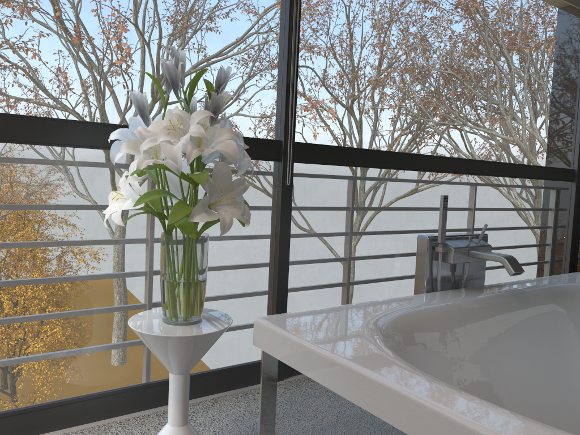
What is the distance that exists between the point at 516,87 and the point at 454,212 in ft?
5.01

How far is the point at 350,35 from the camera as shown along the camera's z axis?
15.8 metres

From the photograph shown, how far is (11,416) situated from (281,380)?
108 centimetres

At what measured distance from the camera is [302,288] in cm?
497

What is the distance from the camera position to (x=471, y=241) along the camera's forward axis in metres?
2.07

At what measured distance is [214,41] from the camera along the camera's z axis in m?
3.56

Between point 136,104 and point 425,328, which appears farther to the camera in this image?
point 425,328

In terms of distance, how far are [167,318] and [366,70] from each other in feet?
9.87

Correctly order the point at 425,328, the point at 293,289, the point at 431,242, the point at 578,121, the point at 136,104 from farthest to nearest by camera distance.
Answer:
the point at 293,289 > the point at 578,121 > the point at 431,242 > the point at 425,328 > the point at 136,104

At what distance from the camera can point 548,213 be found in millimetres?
6943

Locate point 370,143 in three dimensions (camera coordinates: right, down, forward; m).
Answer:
(2.68, -2.30, 16.77)

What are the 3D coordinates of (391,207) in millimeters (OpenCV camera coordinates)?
(1054, -51, 5235)

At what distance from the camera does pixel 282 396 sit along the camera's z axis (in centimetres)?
212

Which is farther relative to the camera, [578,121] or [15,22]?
[578,121]

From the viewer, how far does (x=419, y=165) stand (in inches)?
107

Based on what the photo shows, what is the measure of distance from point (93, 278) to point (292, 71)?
11.9ft

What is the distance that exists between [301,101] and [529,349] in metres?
2.35

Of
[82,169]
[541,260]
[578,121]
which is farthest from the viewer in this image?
[541,260]

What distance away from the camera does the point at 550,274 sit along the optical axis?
6895mm

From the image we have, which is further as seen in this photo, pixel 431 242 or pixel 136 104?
pixel 431 242

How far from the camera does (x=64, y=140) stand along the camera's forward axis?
1694 millimetres

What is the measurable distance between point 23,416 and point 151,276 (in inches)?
127

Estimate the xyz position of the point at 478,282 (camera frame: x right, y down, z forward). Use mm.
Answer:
(828, 309, 2200)
